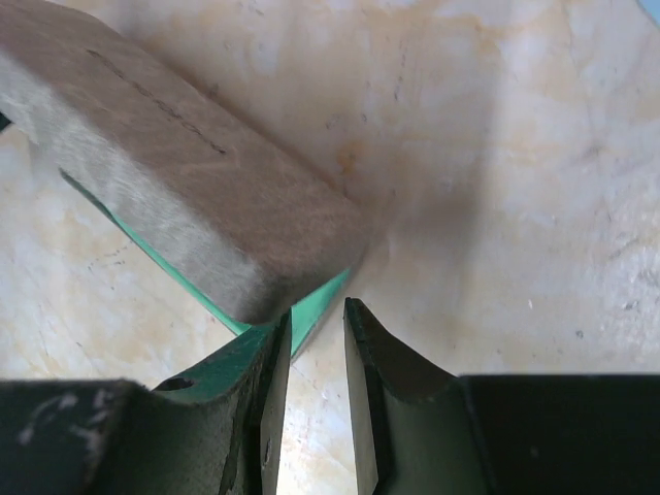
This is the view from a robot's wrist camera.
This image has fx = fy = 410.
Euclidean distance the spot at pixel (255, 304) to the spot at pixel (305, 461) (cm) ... 15
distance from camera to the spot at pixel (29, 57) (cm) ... 11
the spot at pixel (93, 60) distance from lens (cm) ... 13
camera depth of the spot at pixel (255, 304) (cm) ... 9
